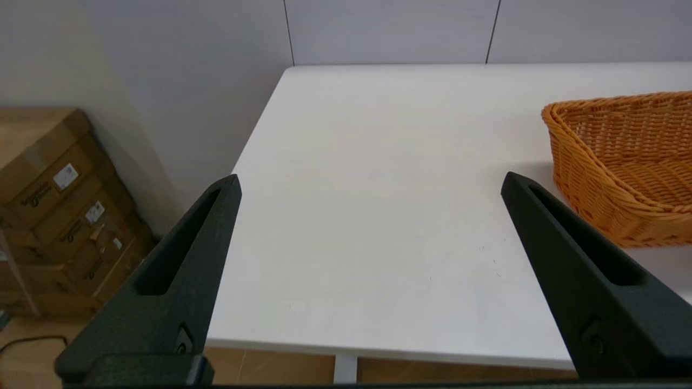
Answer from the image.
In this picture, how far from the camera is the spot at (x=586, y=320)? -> 8.0cm.
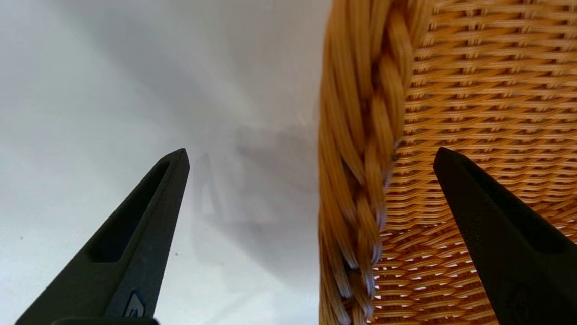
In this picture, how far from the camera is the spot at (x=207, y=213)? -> 17.0cm.
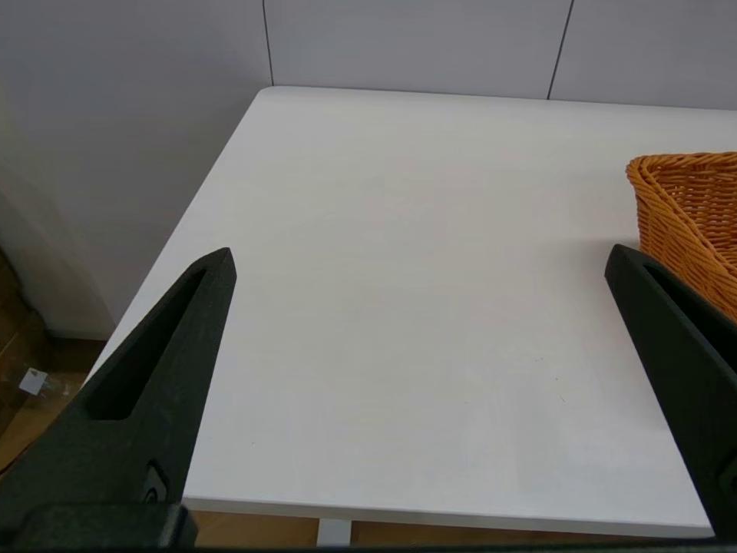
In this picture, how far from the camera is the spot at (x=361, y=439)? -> 30.5cm.
